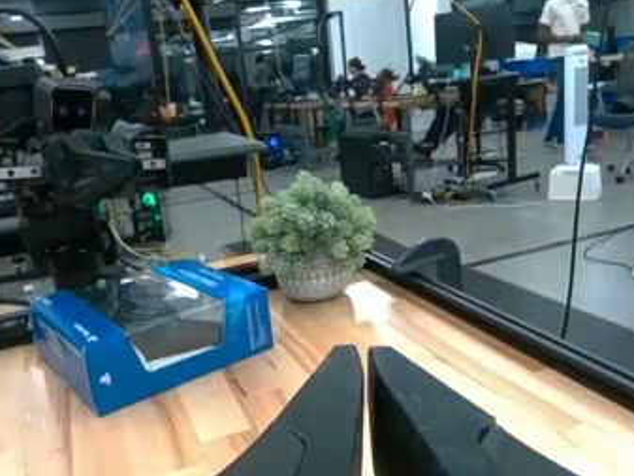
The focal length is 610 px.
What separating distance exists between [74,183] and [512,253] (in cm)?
335.2

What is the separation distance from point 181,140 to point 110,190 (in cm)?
92.8

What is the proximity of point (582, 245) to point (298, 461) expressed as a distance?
13.005 ft

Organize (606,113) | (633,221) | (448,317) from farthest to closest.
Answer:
1. (606,113)
2. (633,221)
3. (448,317)

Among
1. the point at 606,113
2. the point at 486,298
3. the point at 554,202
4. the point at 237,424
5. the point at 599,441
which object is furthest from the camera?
the point at 606,113

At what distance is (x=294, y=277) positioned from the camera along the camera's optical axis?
70.4 cm

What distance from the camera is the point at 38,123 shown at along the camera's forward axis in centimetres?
57.4

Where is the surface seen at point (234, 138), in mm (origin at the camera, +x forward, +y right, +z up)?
(1339, -181, 216)

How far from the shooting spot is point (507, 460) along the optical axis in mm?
65

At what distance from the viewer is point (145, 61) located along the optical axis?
1.12 metres

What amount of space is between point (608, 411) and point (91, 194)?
1.494 feet

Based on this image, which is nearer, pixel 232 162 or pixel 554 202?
pixel 232 162

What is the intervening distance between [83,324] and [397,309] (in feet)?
1.09

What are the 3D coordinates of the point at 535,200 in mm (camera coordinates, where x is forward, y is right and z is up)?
(4871, 1729, 294)

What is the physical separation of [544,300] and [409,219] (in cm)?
187.1

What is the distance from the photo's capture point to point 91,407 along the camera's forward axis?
52.3cm

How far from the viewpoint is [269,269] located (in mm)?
711

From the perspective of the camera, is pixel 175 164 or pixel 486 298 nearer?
pixel 175 164

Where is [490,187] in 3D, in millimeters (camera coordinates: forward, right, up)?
(5067, 1423, 414)

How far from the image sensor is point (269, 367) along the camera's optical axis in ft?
1.88

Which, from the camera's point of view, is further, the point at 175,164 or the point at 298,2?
the point at 298,2

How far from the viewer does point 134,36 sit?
1151 mm

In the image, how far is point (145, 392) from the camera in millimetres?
536
